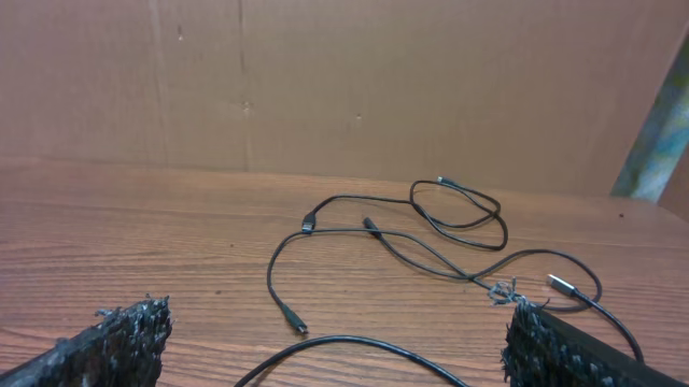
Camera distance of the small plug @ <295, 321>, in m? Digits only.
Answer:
0.316
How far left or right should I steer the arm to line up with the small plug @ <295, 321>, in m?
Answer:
left 0.043
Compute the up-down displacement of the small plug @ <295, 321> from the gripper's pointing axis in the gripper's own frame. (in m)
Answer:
down 0.167
